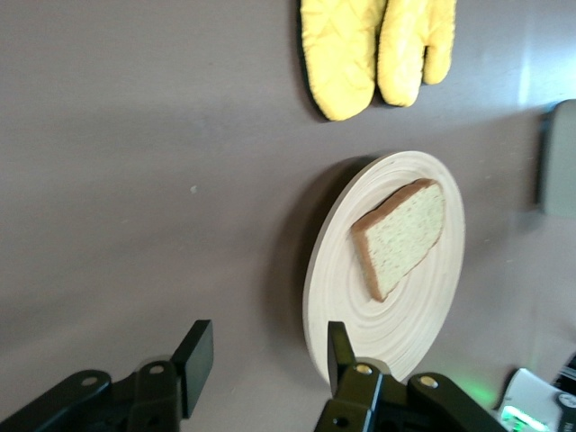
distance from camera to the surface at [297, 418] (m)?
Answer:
approximately 0.413 metres
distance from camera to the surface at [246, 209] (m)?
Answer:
approximately 0.324 metres
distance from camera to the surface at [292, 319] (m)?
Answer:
approximately 0.382 metres
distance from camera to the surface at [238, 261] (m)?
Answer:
approximately 0.327 metres
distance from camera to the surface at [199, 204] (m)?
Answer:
approximately 0.295 metres
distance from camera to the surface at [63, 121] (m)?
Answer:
approximately 0.227 metres
